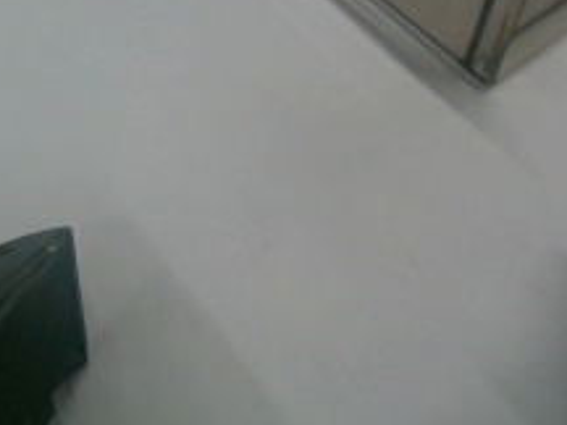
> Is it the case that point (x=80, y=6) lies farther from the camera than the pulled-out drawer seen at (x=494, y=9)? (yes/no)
Yes.
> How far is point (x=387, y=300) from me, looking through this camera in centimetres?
10.5
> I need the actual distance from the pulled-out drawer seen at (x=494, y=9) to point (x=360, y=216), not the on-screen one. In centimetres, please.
4.8
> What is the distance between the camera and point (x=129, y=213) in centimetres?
11.4
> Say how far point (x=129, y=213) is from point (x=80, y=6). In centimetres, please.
5.8
